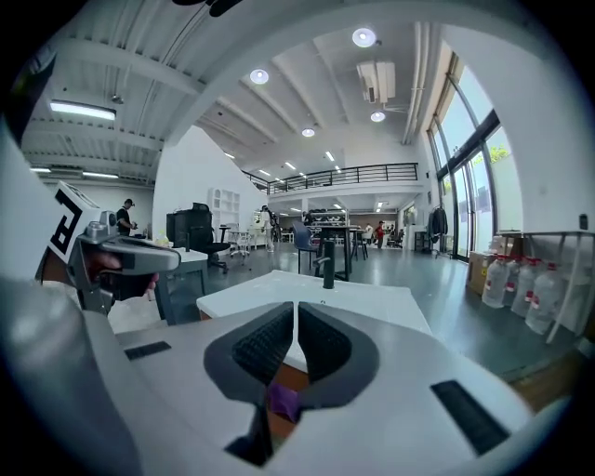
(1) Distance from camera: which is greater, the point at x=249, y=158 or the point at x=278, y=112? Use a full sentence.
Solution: For the point at x=249, y=158 versus the point at x=278, y=112, the deeper object is the point at x=249, y=158.
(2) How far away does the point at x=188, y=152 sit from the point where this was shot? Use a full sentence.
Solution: The z-distance from the camera to the point at x=188, y=152 is 2.68 meters.
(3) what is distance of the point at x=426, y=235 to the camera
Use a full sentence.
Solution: From the viewpoint of this photo, the point at x=426, y=235 is 3.90 meters away.
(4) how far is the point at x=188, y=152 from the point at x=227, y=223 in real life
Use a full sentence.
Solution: The distance of the point at x=227, y=223 from the point at x=188, y=152 is about 2.24 meters.
